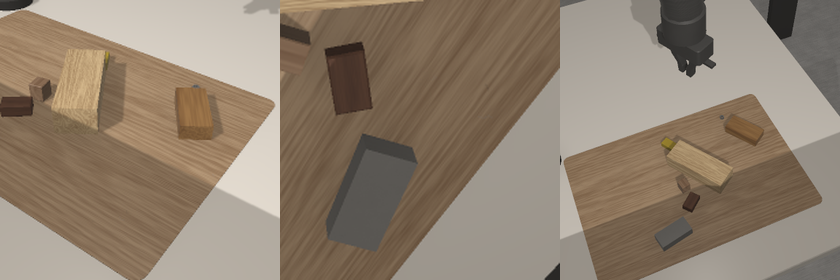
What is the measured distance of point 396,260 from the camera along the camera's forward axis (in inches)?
21.28

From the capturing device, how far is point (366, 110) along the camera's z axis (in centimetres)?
48.2

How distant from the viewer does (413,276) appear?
0.55 meters

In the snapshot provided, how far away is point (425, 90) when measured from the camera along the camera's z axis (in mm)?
483
